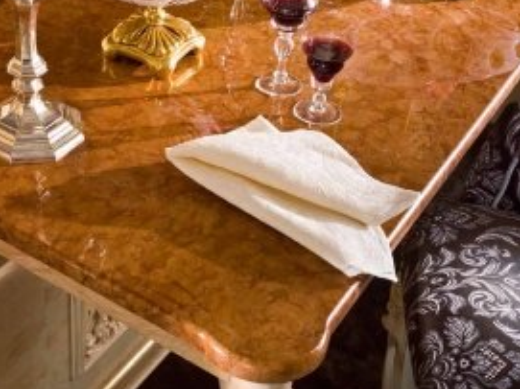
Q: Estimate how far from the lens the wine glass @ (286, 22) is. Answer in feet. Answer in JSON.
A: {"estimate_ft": 7.7}
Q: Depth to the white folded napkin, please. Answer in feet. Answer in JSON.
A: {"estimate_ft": 6.9}
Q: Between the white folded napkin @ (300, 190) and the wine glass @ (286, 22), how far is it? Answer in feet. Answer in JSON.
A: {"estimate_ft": 1.2}
